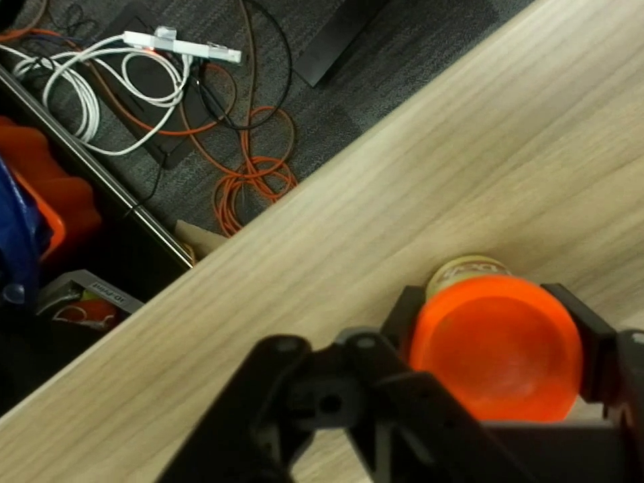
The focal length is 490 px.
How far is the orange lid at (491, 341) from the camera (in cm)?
14.2
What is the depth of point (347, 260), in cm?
19.9
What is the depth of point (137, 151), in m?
1.319
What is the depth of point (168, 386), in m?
0.220
